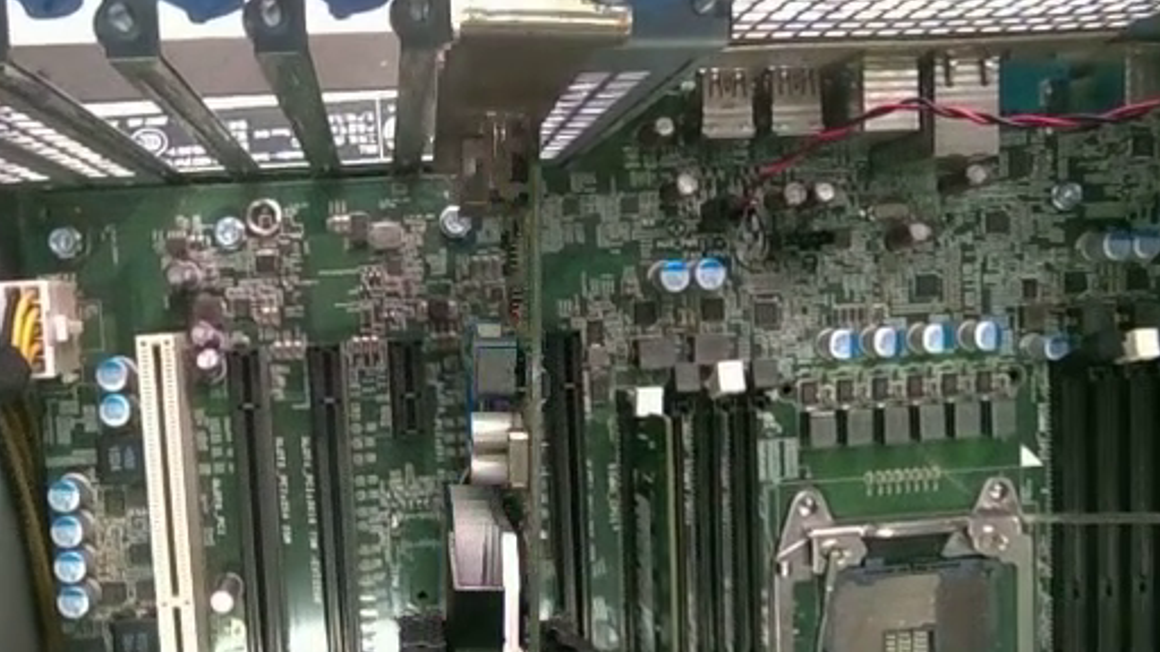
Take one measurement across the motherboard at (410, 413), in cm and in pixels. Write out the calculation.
Physical span ≈ 27.5 cm
Edges: (44, 397), (1049, 443)
Span in the image = sqrt((1049 - 44)^2 + (443 - 397)^2) = 1006 px
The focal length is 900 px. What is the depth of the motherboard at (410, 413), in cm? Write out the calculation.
Distance from the camera = focal length * physical span / span in the image = 900 * 27.5 / 1006 = 24.6 cm
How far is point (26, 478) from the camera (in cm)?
22.4
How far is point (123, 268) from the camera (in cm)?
23.0
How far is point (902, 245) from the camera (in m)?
0.239
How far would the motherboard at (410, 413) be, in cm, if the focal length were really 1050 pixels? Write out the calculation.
Distance from the camera = focal length * physical span / span in the image = 1050 * 27.5 / 1006 = 28.7 cm
